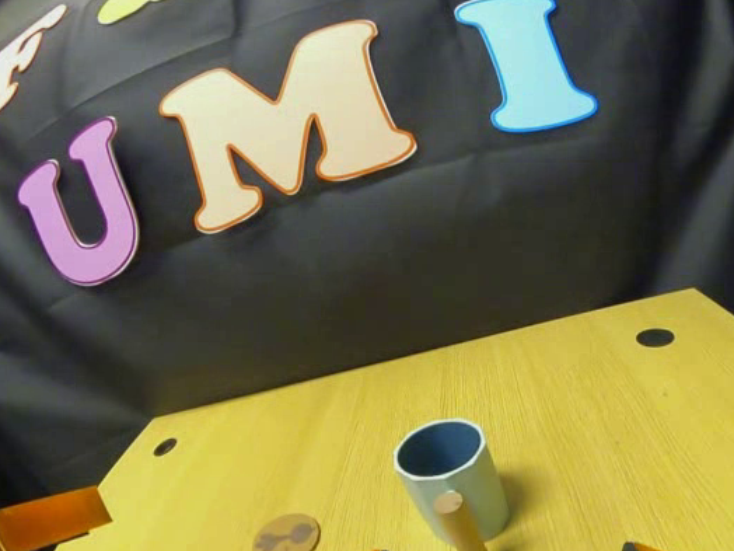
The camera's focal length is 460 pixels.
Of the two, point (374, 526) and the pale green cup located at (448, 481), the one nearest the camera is the pale green cup located at (448, 481).
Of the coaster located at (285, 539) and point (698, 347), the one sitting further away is point (698, 347).
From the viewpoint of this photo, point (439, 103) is 64.8 centimeters away.
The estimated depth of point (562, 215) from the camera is 65.7 centimeters.
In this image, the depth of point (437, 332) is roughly 74.2 centimeters.
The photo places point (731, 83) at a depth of 54.0 centimeters.
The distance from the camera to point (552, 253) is 67.6 centimeters.
